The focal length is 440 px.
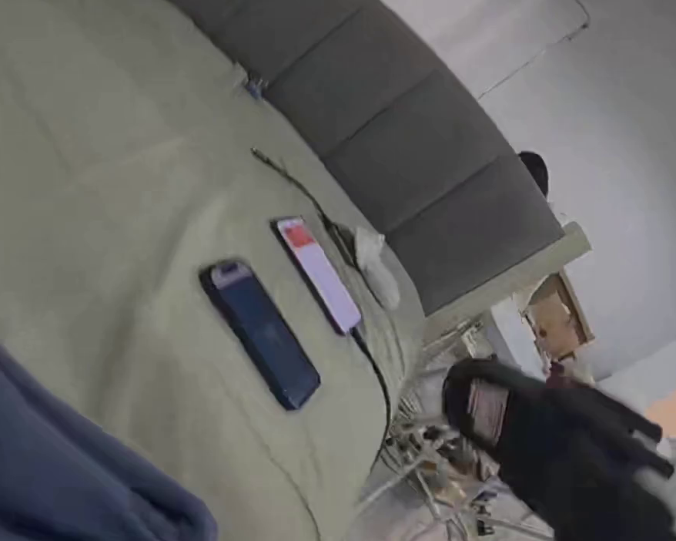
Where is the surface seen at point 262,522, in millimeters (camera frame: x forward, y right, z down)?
(268, -46, 176)

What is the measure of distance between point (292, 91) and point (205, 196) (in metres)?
0.38

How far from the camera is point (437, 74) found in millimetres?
686

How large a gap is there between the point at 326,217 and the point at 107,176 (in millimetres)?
370

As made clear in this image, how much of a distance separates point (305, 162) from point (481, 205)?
0.29m

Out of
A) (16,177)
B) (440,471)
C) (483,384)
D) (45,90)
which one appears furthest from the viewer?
(440,471)

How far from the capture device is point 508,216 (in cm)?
71.0

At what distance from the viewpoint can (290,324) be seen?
443mm

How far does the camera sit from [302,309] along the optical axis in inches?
19.02

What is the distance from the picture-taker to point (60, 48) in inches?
15.75

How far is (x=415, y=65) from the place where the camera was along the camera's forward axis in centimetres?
69.0

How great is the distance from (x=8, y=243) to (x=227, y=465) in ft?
0.70

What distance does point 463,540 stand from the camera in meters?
1.70

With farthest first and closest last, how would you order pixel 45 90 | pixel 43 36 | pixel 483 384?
pixel 43 36
pixel 45 90
pixel 483 384

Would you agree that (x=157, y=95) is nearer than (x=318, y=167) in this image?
Yes

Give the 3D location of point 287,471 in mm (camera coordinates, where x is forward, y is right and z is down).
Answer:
(322, -35, 159)

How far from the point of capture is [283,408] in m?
0.36

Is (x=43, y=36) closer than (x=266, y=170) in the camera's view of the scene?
Yes

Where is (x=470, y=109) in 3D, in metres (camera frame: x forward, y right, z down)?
(0.688, 0.223, -0.264)

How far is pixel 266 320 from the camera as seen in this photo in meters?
0.40

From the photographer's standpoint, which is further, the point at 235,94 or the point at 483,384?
the point at 235,94

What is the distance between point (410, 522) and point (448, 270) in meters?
1.15

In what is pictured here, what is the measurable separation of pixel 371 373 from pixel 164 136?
1.213 ft
